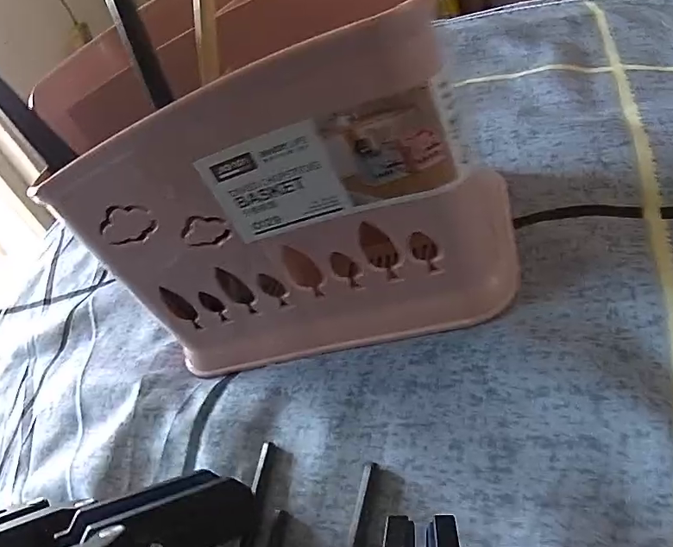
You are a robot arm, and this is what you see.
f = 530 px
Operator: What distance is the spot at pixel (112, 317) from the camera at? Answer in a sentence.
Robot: In this image, the depth of the spot at pixel (112, 317) is roughly 298 millimetres.
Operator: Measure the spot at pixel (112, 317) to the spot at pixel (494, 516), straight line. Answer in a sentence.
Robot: The distance of the spot at pixel (112, 317) from the spot at pixel (494, 516) is about 250 millimetres.
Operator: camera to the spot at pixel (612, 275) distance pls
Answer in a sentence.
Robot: From the viewpoint of this photo, the spot at pixel (612, 275) is 165 millimetres away.
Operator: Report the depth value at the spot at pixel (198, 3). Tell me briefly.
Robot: The spot at pixel (198, 3) sits 160 millimetres from the camera.
